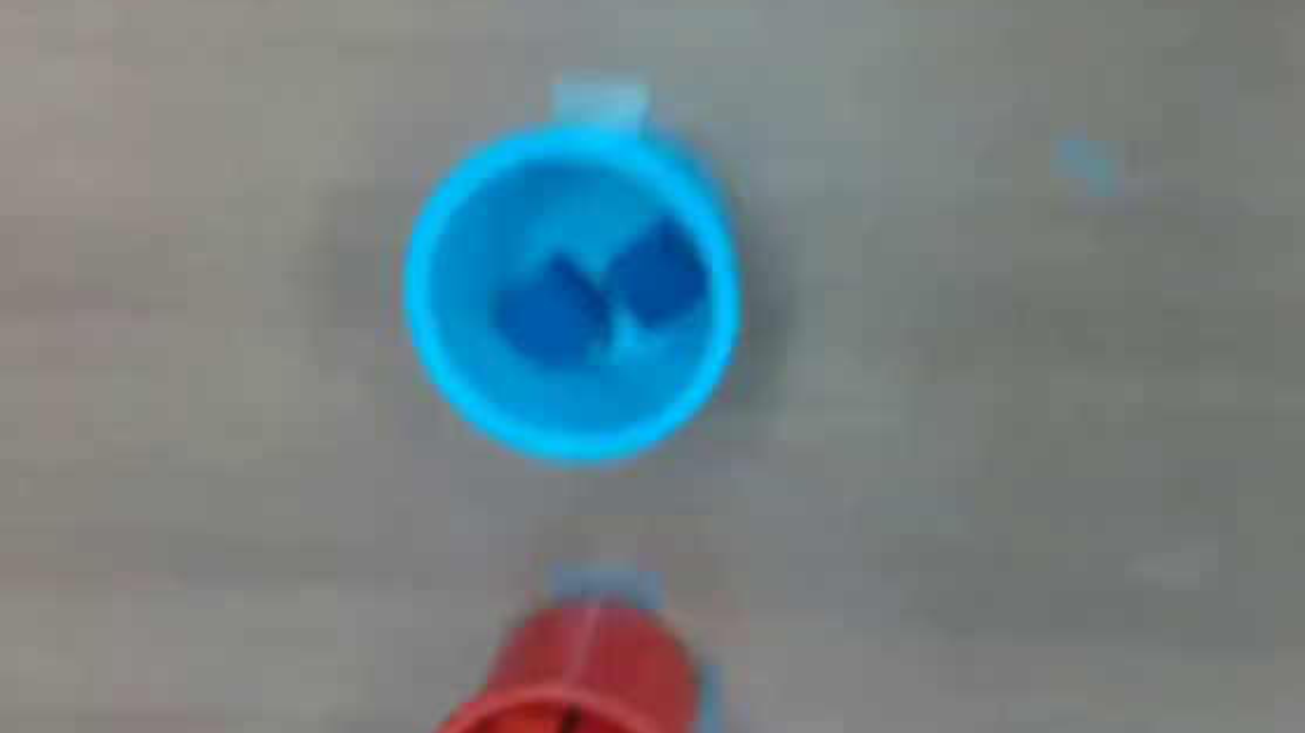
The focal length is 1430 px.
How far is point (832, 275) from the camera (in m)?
0.489
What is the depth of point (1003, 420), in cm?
50.2
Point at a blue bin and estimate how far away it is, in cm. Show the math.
Location: (586, 197)
Edge pixels: (572, 125), (572, 460)
Size in the image = 460 − 125 = 335 px
True size ≈ 10.4 cm
Distance from the camera = focal length × true size ÷ size in the image = 1430 × 10.4 ÷ 335 = 44.4 cm
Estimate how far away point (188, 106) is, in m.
0.485
